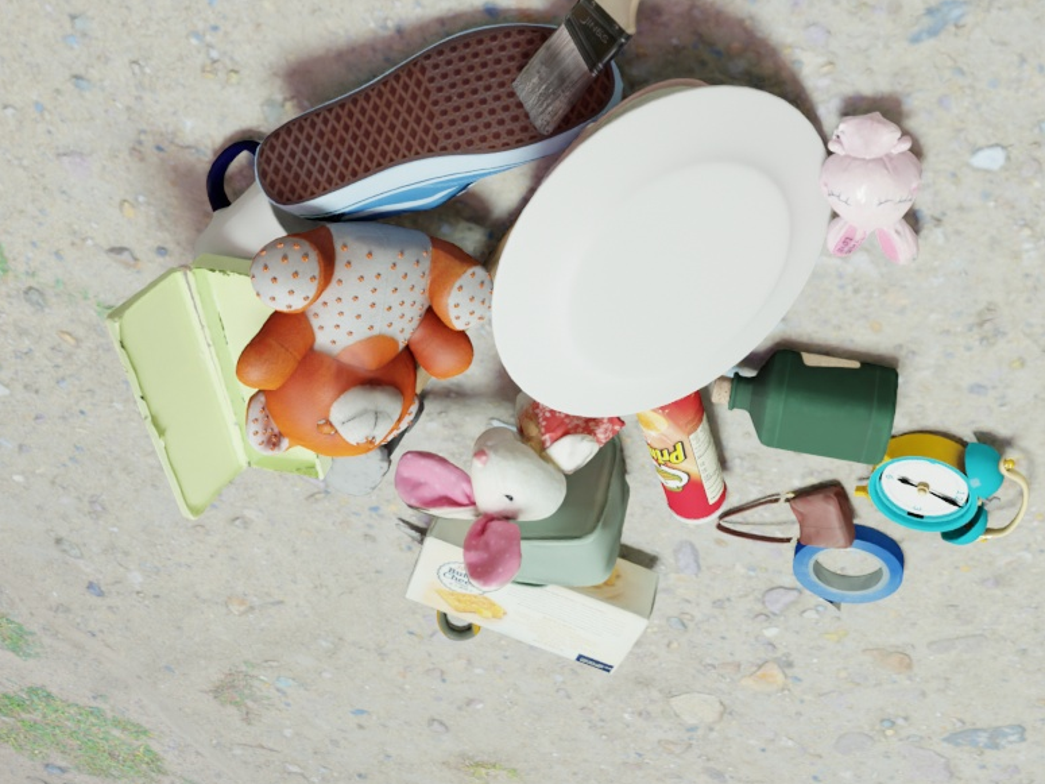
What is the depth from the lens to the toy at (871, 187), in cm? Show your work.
Opposite edges: (887, 119), (887, 258)
Real span across the view: about 8.8 cm
Apparent span = 258 - 119 = 139 px
Focal length: about 1240 px
Depth = focal length * real span / apparent span = 1240 * 8.8 / 139 = 78.5 cm
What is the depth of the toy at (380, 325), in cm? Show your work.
Opposite edges: (239, 356), (473, 356)
Real span across the view: about 15.7 cm
Apparent span = 473 - 239 = 234 px
Depth = focal length * real span / apparent span = 1240 * 15.7 / 234 = 83.2 cm
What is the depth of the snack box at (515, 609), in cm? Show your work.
Opposite edges: (412, 571), (649, 622)
Real span across the view: about 21.8 cm
Apparent span = sqrt((649 - 412)^2 + (622 - 571)^2) = 242 px
Depth = focal length * real span / apparent span = 1240 * 21.8 / 242 = 111.7 cm
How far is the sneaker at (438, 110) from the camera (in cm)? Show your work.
Opposite edges: (281, 209), (616, 62)
Real span across the view: about 23.6 cm
Apparent span = sqrt((616 - 281)^2 + (209 - 62)^2) = 366 px
Depth = focal length * real span / apparent span = 1240 * 23.6 / 366 = 80.0 cm
